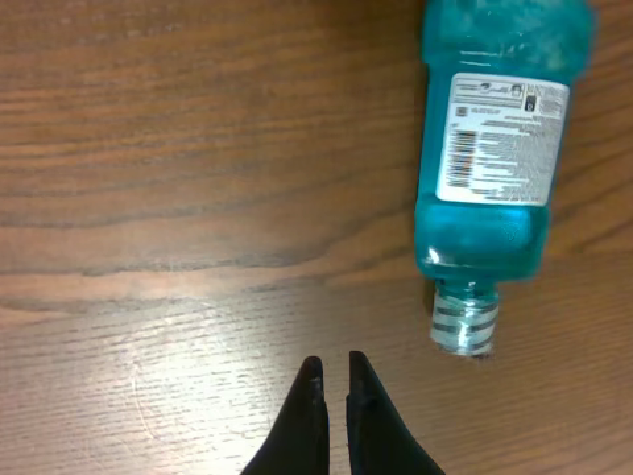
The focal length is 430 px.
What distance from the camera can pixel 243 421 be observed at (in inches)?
9.82

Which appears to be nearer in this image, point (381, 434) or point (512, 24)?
point (381, 434)

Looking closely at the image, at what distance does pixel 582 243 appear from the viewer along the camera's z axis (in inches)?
9.52

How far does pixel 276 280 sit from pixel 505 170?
4.95 inches

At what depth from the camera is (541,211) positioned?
20.2 cm

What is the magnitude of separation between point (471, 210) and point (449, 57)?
0.227 feet

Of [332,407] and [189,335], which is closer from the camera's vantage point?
[332,407]

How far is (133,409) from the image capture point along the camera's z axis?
0.790 ft

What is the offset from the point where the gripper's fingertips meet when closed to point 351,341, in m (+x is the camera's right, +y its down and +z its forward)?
(0.018, 0.024, 0.148)

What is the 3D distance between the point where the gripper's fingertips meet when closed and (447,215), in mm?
130

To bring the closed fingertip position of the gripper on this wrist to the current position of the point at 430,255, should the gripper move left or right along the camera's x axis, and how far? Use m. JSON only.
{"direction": "right", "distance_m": 0.054}

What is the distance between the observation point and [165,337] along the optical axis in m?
0.232

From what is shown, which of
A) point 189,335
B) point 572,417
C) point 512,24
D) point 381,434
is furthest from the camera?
point 572,417

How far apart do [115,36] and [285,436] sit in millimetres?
197

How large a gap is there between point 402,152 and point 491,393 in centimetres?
15.9

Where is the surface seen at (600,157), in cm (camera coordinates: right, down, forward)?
(15.7, -4.4, 23.0)

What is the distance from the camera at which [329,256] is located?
22.9cm

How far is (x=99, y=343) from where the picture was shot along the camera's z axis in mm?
230

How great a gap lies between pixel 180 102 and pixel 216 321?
0.373 ft

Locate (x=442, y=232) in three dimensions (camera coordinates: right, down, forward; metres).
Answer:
(0.061, -0.002, 0.204)

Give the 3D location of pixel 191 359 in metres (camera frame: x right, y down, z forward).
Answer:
(-0.068, 0.067, 0.237)

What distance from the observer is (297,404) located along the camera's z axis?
7.3 centimetres

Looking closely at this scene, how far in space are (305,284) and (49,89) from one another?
0.153 meters

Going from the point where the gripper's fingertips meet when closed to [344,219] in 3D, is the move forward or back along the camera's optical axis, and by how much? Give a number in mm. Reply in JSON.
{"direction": "forward", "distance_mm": 130}

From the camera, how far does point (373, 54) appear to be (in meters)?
0.206

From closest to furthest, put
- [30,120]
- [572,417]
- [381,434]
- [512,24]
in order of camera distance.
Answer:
[381,434] → [512,24] → [30,120] → [572,417]

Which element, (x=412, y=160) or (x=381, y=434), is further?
(x=412, y=160)
